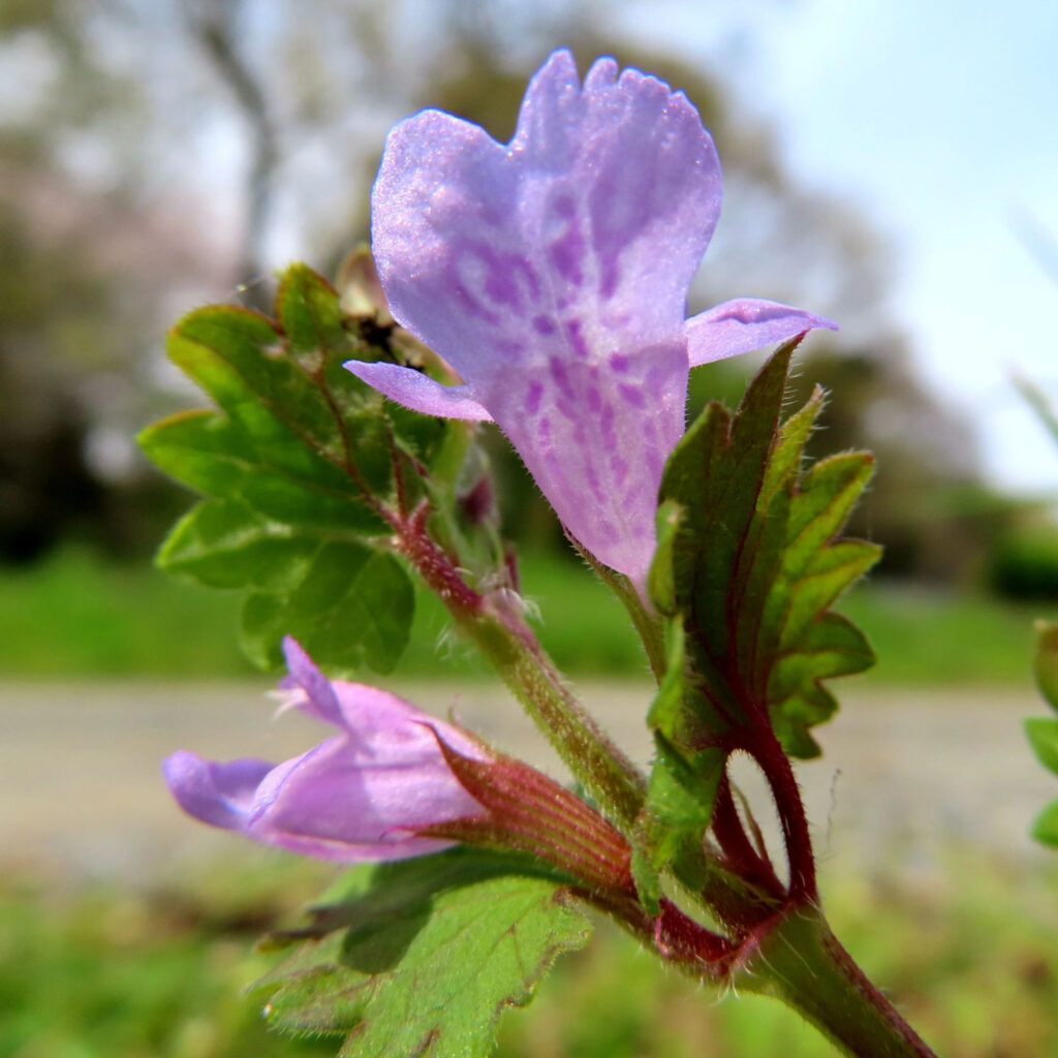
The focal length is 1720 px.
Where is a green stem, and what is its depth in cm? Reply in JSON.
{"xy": [528, 676], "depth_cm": 5.8}
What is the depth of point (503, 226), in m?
0.052
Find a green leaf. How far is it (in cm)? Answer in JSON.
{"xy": [761, 565], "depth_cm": 5.2}
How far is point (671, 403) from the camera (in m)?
0.054
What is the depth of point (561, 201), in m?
0.052
